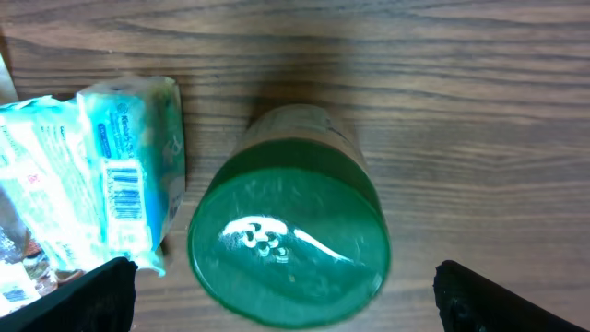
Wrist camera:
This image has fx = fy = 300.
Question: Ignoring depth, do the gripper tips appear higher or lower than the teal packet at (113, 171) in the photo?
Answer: lower

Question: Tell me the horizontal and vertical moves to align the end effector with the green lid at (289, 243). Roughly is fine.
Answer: 0 cm to the left and 1 cm up

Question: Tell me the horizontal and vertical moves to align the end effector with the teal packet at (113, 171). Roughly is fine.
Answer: 7 cm to the left and 2 cm up

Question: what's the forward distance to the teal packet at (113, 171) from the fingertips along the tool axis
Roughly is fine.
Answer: 4 cm

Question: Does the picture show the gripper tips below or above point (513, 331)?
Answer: above

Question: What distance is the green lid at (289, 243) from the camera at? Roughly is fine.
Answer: 9 cm

